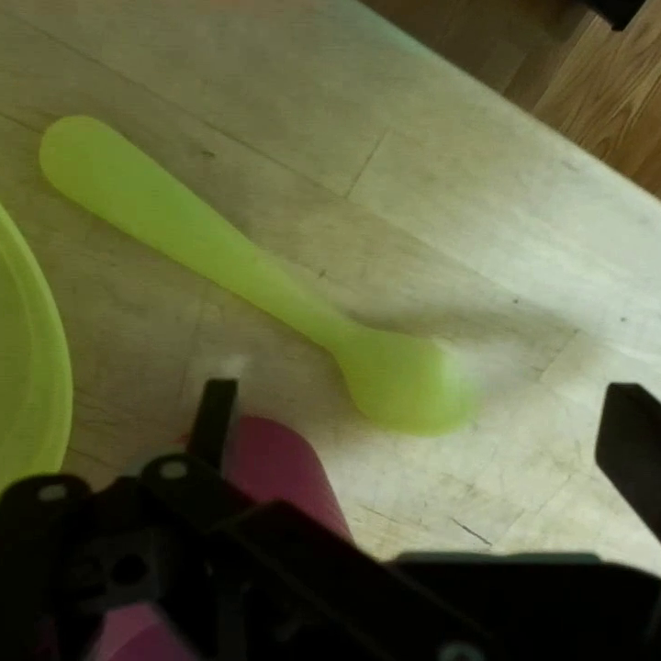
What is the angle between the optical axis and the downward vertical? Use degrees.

29°

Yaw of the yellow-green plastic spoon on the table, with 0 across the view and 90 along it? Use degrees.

44°

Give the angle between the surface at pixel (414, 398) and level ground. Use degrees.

7°

